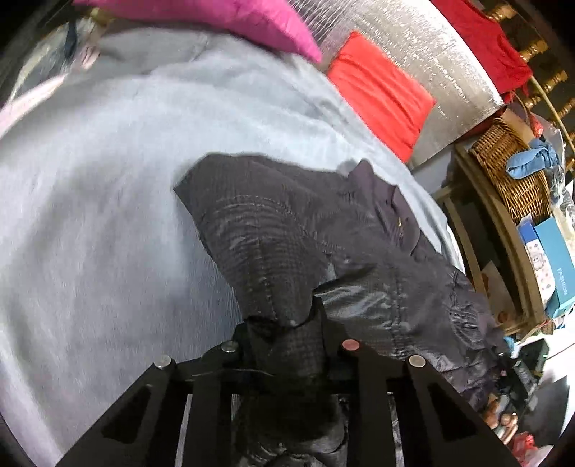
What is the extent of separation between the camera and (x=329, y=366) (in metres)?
0.076

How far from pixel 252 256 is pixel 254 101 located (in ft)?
0.876

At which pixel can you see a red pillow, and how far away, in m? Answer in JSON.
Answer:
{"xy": [380, 89], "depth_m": 0.514}

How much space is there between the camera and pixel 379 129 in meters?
0.543

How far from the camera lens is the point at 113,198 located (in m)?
0.120

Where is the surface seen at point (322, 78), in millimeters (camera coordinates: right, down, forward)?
(77, -350, 361)

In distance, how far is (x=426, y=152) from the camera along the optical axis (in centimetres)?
76.3

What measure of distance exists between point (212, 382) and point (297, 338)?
40 mm

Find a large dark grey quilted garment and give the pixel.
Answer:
(287, 223)

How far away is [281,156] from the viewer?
9.46 inches

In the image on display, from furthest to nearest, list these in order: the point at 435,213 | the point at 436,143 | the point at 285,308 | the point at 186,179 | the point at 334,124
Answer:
the point at 436,143
the point at 435,213
the point at 334,124
the point at 186,179
the point at 285,308

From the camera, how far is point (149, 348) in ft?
0.326

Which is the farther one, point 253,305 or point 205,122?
point 205,122

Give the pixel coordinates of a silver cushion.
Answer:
(413, 47)

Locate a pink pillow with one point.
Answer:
(234, 18)

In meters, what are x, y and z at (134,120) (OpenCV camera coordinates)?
(-0.150, -0.124, 0.154)

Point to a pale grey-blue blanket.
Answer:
(90, 179)

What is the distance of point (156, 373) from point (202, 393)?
0.073 ft

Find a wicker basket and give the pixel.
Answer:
(520,194)

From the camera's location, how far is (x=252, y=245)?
0.367 feet

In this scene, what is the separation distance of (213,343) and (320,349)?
0.073 m

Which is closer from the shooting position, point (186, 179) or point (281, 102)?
point (186, 179)

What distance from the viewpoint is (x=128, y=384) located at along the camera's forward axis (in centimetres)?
8.1
